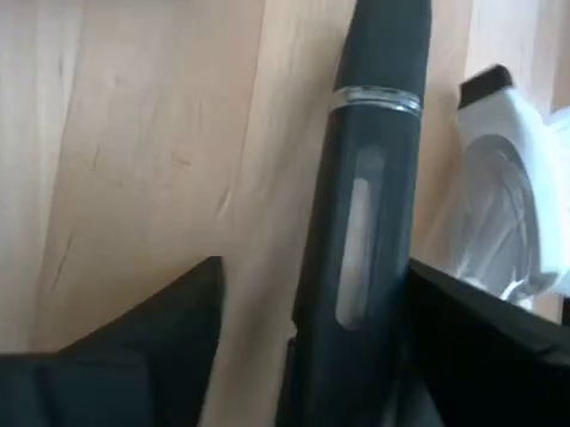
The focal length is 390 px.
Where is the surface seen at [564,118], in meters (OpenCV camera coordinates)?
(0.107, -0.037, 0.152)

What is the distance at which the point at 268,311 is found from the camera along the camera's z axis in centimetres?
12.3

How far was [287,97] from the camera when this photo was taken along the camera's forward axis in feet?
0.403

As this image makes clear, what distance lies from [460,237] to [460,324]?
0.266 feet

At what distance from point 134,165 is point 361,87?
0.062 meters

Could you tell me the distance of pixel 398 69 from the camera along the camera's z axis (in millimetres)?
101

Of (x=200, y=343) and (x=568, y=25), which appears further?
(x=568, y=25)

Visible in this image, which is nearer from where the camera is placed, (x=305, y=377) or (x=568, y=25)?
(x=305, y=377)

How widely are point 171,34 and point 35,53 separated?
0.112 ft

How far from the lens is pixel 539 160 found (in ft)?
0.442

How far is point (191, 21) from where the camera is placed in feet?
0.346

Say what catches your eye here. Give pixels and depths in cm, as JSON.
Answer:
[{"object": "black brush handle", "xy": [363, 214], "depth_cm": 9.1}]

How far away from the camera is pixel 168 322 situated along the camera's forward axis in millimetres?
67

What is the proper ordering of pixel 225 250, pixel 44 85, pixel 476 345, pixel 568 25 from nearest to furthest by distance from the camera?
pixel 476 345 < pixel 44 85 < pixel 225 250 < pixel 568 25

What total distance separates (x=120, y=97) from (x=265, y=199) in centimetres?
5.0

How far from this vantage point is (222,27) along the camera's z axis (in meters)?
0.110

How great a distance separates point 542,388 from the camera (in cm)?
5.3

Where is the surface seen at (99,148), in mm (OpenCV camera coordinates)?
(-47, -16, 95)
